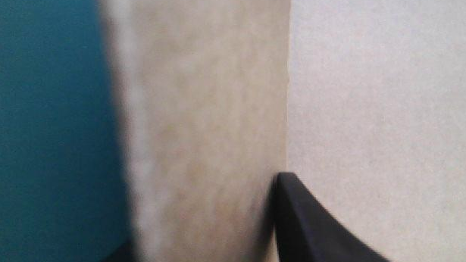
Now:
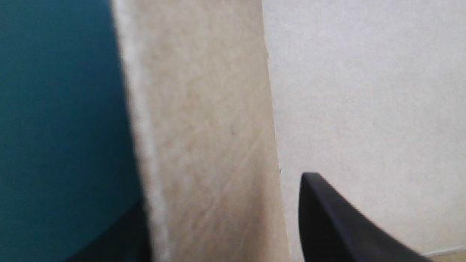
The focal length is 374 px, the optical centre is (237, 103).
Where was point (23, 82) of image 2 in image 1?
[80, 93]
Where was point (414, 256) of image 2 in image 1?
on the gripper
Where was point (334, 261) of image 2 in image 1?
on the gripper
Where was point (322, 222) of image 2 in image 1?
on the gripper
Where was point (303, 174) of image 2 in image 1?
on the gripper
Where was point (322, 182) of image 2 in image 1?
on the gripper
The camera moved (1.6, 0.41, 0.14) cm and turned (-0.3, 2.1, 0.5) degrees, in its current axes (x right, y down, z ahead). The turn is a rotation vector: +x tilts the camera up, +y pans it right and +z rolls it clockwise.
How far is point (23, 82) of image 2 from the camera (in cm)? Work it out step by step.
Match in image 1: (80, 93)
Lens distortion: small
With the camera's turn undone = (80, 93) rotated by (0.3, -2.1, -0.5) degrees = (64, 92)
Shift in x = 64 - 23 = 41 px
Pixels from centre = 64 - 237 = -173 px
Depth = (focal length * move right - pixels from centre * move ahead) / shift = (374 * 1.6 - (-173) * 0.14) / 41 = (598.4 - (-24.22)) / 41 = 622.62 / 41 = 15.2 cm
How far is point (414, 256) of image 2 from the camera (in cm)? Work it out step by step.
Match in image 1: it moves with the camera, so can't triangulate
Depth: about 7.3 cm
